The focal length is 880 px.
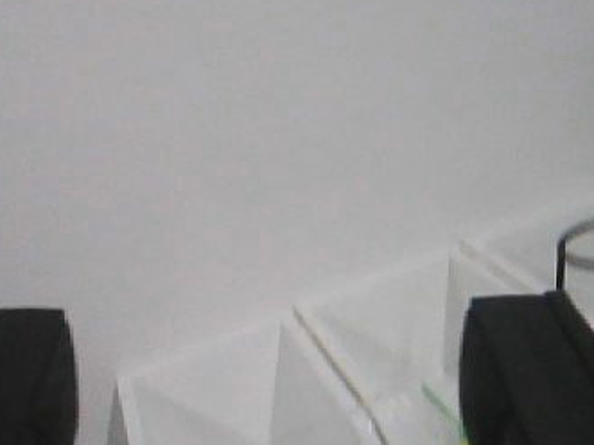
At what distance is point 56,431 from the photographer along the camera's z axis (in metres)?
0.11

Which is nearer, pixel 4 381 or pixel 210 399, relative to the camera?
pixel 4 381

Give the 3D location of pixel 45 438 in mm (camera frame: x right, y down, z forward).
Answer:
(-29, 25, 103)

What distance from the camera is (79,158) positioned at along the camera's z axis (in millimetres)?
675

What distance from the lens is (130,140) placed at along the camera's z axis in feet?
2.24

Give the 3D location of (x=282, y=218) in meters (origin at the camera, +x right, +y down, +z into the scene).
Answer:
(-0.012, -0.004, 0.739)

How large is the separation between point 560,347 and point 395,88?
648mm

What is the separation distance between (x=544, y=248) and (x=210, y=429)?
326 millimetres

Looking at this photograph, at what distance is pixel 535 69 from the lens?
77.0cm

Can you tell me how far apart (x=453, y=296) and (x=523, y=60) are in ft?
0.71

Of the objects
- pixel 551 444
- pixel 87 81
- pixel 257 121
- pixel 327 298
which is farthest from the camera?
pixel 327 298

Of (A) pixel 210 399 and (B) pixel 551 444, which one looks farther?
(A) pixel 210 399

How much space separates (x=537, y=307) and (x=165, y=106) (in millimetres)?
596

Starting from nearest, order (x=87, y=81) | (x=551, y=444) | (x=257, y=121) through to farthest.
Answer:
(x=551, y=444) → (x=87, y=81) → (x=257, y=121)

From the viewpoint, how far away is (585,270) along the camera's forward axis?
27.39 inches

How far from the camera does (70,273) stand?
699mm

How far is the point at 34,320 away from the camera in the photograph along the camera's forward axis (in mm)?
112

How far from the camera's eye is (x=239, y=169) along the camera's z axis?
71.6 cm

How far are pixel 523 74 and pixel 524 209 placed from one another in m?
0.12

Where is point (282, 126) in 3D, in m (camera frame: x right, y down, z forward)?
(-0.012, -0.079, 0.716)

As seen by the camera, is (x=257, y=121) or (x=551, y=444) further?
(x=257, y=121)

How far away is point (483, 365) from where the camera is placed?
0.11 m

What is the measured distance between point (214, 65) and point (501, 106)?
0.26 m
